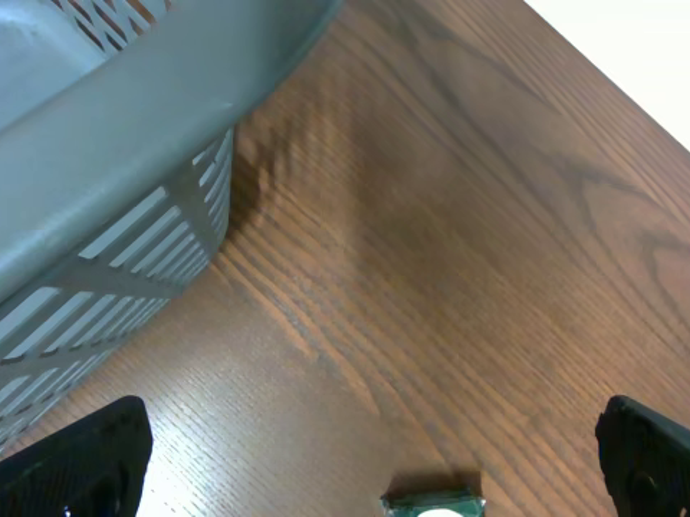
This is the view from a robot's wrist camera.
So how far is pixel (22,48) from pixel (498,484) (mm)? No need to be exact.
approx. 454 millimetres

how far apart pixel (492,231) and pixel (166,345)
I need it in mm. No need to be exact.
approx. 255 millimetres

distance from camera to pixel (306,75) (mm)? No need to be exact.
approx. 369 millimetres

